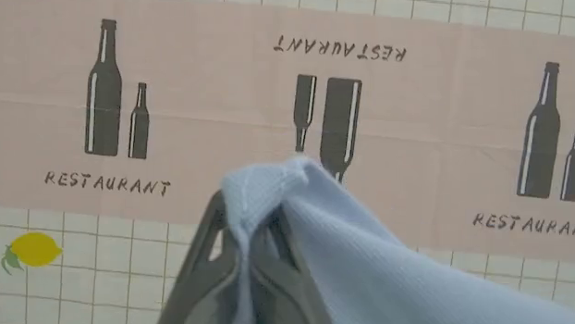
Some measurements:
Q1. Range to the lemon-and-bottle wall sheet at (6, 84)?
A1. 56.7 cm.

Q2. Kindly provide the distance between the lemon-and-bottle wall sheet at (6, 84) and the spot at pixel (255, 21).
A2. approx 34.8 cm

Q3. Estimate depth: the spot at pixel (165, 253).
A3. 61.3 cm, roughly.

Q4. How far from the camera would you say the spot at pixel (459, 236) is?
A4. It's about 66.0 cm away.

Q5. What's the camera depth reading for the spot at pixel (255, 21)?
A5. It's 60.0 cm away.

Q6. How far is the spot at pixel (306, 42) located from the spot at pixel (165, 253)?
A6. Roughly 34.6 cm in a straight line.

